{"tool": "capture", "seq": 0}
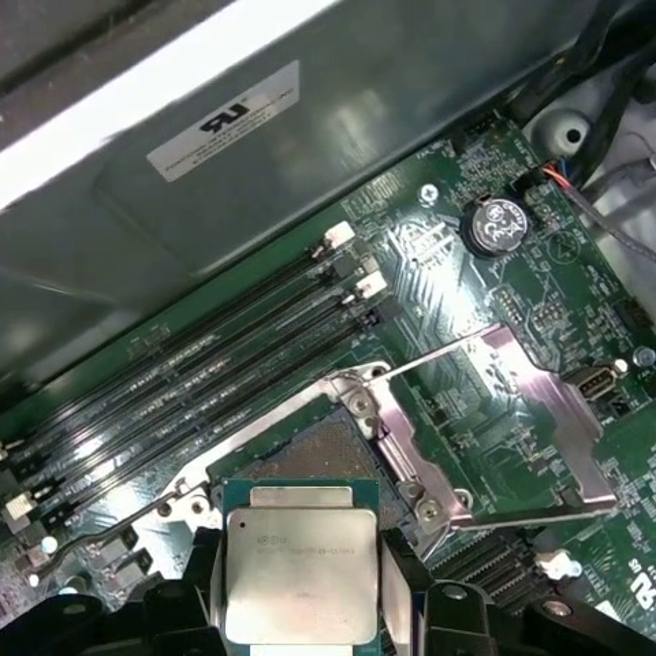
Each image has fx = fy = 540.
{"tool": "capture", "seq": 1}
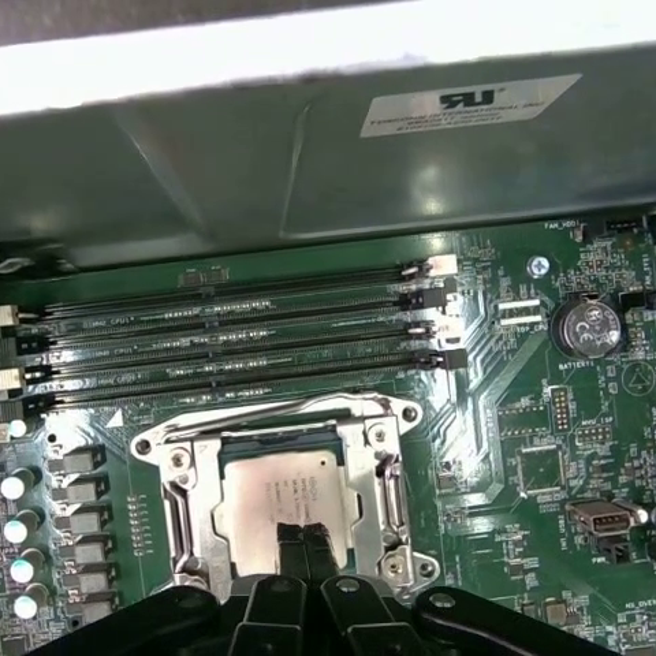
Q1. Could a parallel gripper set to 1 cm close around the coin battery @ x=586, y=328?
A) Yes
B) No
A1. B

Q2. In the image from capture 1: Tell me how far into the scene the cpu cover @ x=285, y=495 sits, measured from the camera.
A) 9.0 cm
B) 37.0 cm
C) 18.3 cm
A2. C

